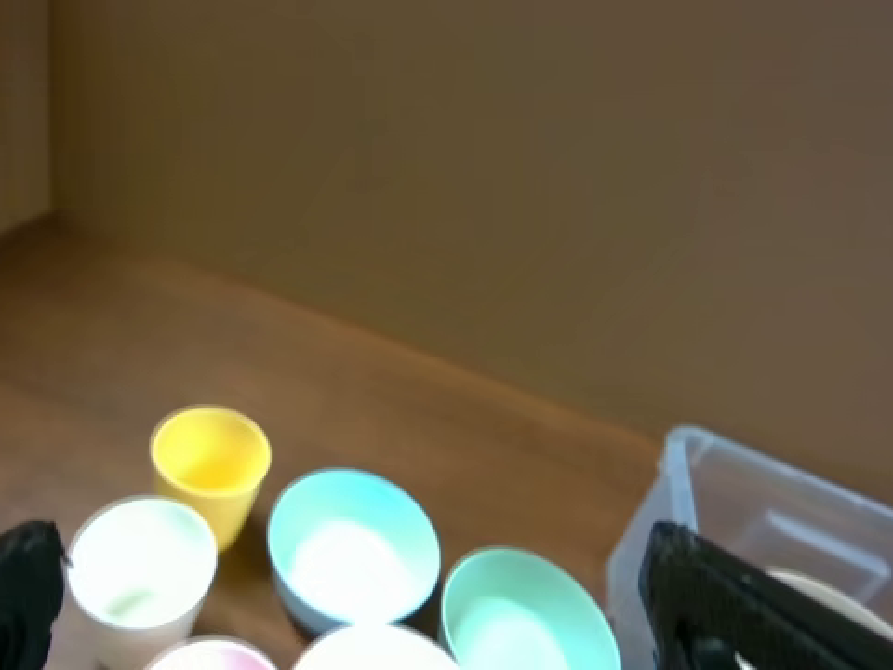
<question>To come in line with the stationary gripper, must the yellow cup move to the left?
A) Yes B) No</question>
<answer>B) No</answer>
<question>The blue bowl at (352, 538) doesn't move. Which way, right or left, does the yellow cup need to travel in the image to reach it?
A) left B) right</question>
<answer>B) right</answer>
